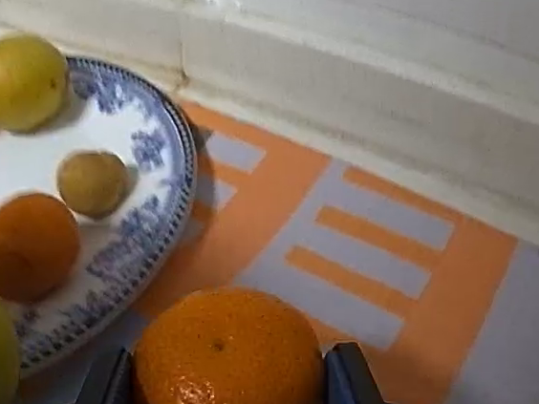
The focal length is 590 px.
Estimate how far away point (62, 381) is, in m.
0.182
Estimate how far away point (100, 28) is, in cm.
33.2
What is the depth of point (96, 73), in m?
0.300
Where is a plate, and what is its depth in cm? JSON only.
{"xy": [161, 137], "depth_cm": 25.7}
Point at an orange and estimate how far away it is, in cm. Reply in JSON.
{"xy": [228, 380], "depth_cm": 10.2}
